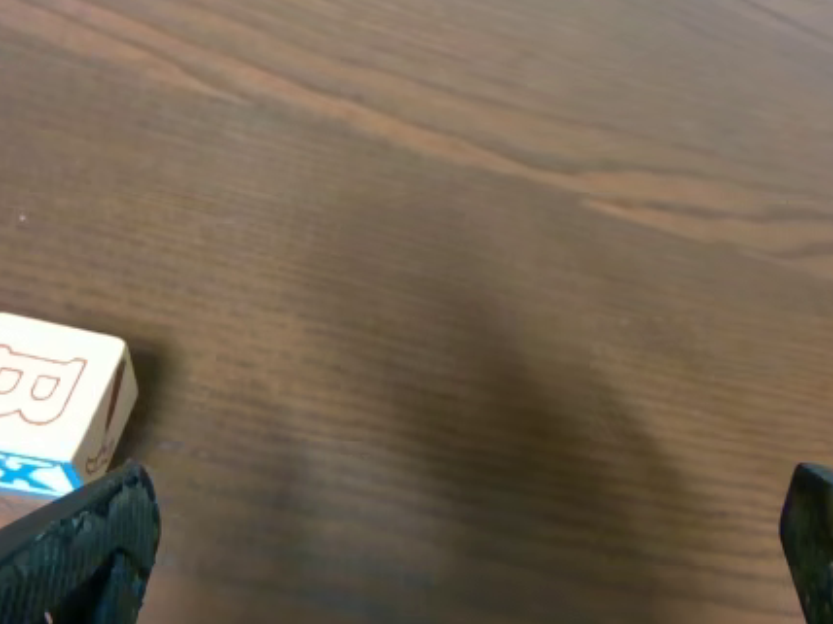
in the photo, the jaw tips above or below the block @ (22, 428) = below
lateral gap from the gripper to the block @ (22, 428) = 3.6 in left
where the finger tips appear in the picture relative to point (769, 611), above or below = above
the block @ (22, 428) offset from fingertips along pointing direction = 1.4 in
